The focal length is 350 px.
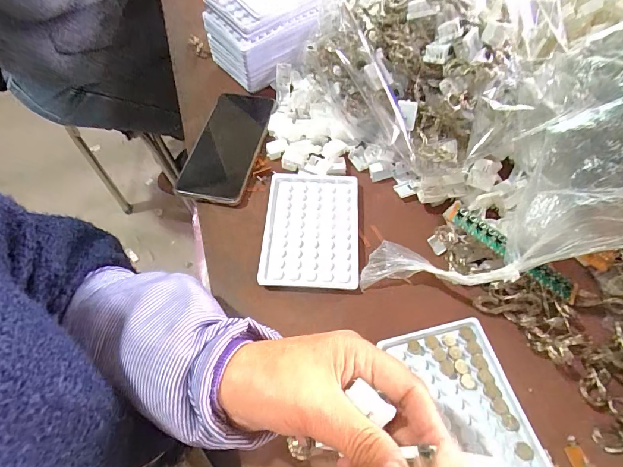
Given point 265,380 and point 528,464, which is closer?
point 265,380

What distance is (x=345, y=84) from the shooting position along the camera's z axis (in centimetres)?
36.9

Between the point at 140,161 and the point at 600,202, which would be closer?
the point at 600,202

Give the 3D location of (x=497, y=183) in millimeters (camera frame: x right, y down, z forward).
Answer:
(190, -51, 360)

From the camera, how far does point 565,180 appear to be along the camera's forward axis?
0.260 meters

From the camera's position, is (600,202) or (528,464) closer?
(600,202)

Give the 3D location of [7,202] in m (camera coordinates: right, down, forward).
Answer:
(-0.230, -0.023, 0.266)

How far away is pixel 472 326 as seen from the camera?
1.027ft

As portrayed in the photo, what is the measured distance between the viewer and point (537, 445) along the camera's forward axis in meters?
0.266

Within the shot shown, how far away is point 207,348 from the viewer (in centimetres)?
22.0

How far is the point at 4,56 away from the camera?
0.654 metres

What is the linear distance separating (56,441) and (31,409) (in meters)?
0.024

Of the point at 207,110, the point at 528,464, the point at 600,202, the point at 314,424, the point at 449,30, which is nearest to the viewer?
the point at 314,424

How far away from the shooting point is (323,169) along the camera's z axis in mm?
400

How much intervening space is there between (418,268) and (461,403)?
0.376 ft

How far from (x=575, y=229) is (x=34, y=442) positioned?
352 millimetres

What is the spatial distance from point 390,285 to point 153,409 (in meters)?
0.221

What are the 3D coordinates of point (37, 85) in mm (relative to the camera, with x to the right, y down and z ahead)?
(-543, -294, 698)

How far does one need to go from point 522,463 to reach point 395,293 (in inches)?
6.18

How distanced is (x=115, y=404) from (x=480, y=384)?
271 mm

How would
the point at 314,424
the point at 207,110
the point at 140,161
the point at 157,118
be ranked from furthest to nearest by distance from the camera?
the point at 140,161 > the point at 157,118 > the point at 207,110 > the point at 314,424

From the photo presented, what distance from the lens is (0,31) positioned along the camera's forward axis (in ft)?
2.008

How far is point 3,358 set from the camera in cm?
17.1
